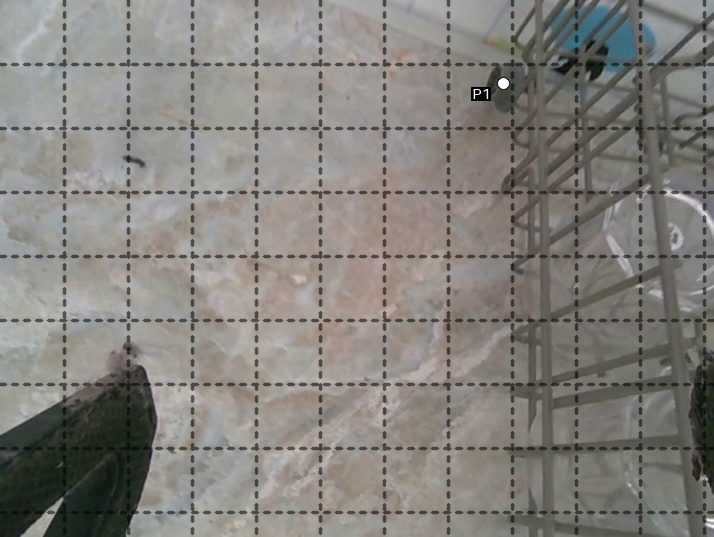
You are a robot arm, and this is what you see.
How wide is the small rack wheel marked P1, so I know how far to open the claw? 34 mm.
